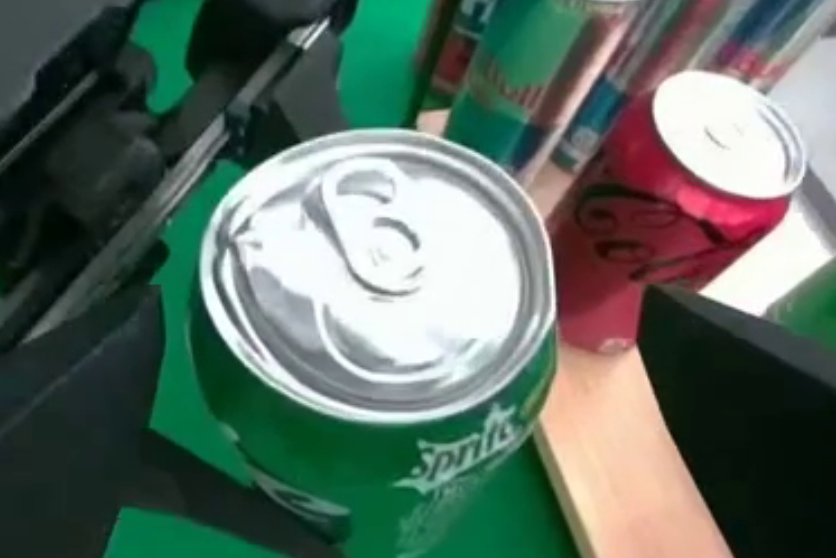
Estimate how much forward motion is left before the fingertips draw even with the green Sprite can at pixel [370, 308]. Report lengths in centimeters.
0.8 centimeters

Determine how far the end effector tips are from the red can at pixel [684, 184]. Report lengths in centimeters.
16.5 centimeters

How far do the fingertips need to slide left or right to match up with the green Sprite can at pixel [370, 308] in centimeters?
0.7 centimeters left

